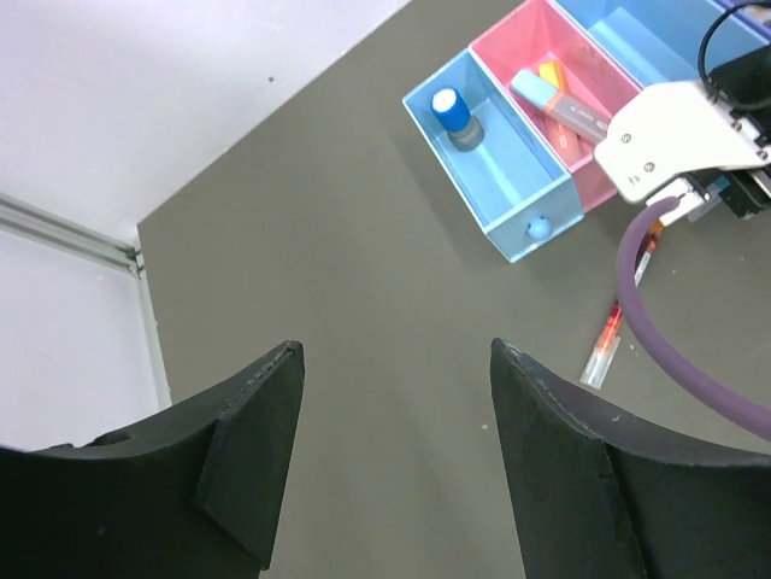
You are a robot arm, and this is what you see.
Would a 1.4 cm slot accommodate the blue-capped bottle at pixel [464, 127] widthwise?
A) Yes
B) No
B
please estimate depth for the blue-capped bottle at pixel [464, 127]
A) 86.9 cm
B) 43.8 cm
B
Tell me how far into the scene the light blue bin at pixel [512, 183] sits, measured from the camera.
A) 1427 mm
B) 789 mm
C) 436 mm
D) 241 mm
C
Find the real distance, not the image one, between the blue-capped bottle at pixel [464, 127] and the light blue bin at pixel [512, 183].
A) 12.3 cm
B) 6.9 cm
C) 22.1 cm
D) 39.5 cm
B
